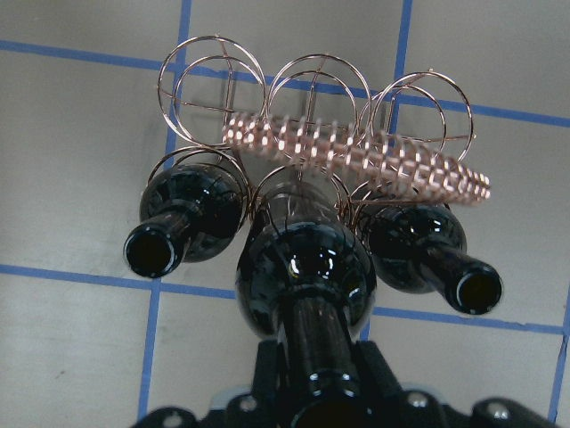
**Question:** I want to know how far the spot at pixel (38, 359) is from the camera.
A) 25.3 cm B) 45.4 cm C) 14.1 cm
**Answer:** B

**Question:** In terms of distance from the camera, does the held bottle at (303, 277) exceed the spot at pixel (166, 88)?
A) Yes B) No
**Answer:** B

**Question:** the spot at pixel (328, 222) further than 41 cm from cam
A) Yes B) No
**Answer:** B

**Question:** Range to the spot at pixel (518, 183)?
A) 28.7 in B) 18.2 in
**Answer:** B

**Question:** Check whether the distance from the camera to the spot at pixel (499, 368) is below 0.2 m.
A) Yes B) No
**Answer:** B

